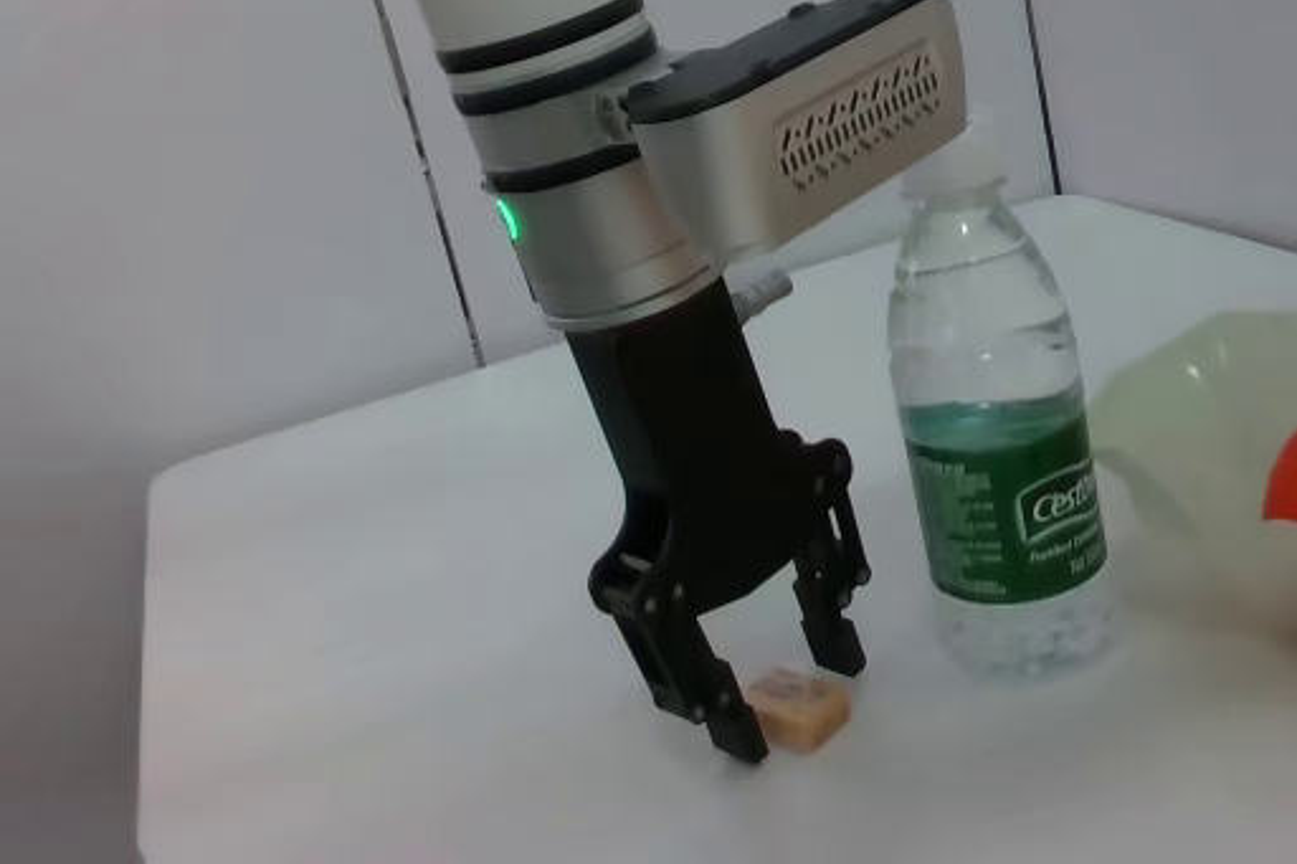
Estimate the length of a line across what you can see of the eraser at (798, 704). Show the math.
Actual size ≈ 2.6 cm
Endpoints: (793, 750), (802, 672)
Size in the image = √((802 - 793)² + (750 - 672)²) = 79 px
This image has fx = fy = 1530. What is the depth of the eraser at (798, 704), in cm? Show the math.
Distance = focal length × actual size / size in the image = 1530 × 2.6 / 79 = 50.4 cm
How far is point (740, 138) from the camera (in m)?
0.360
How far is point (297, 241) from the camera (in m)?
0.884
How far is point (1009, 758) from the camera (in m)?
0.459
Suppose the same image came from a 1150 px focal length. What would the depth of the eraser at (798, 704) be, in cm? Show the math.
Distance = focal length × actual size / size in the image = 1150 × 2.6 / 79 = 37.8 cm
